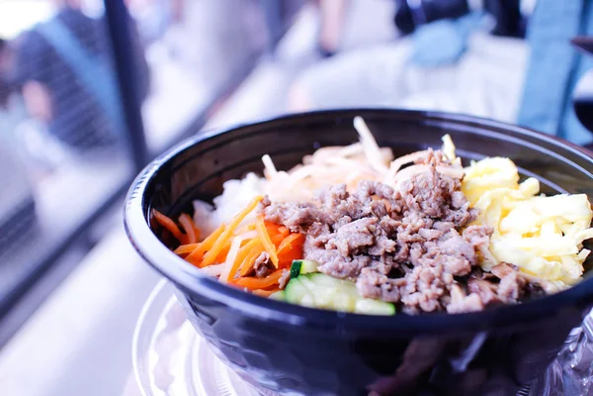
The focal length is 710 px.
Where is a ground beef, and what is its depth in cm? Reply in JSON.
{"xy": [402, 242], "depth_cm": 23.4}
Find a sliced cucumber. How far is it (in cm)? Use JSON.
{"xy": [332, 295], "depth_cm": 21.8}
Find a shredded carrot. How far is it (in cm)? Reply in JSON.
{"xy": [228, 233], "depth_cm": 25.0}
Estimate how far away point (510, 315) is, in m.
0.180
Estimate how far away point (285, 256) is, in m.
0.244
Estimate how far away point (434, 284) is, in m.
0.214
